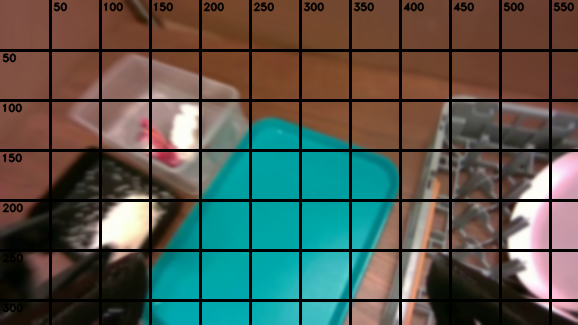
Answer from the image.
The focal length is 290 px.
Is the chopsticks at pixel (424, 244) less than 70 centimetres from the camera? Yes
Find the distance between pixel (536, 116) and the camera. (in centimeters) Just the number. 40.3
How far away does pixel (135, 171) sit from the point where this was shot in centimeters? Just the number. 60.4
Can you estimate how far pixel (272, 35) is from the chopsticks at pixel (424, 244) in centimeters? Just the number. 56.7
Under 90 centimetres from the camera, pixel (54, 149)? Yes
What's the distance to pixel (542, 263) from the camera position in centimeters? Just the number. 34.3
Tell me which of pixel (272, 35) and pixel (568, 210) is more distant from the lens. pixel (272, 35)
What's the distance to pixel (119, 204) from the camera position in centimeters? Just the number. 57.5
